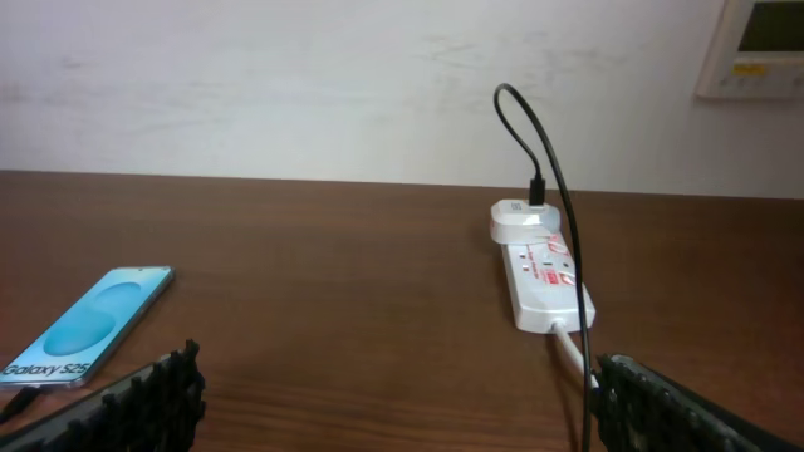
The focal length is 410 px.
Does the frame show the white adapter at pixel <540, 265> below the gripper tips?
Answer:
no
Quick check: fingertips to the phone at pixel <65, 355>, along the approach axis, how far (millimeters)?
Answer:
172 mm
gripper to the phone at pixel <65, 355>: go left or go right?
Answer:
left
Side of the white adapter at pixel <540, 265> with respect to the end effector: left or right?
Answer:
right
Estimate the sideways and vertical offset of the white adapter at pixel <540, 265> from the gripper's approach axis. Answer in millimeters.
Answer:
right 134 mm, then down 125 mm
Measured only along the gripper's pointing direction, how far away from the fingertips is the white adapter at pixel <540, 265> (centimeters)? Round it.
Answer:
27 cm
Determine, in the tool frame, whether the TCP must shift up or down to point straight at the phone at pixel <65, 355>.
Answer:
down
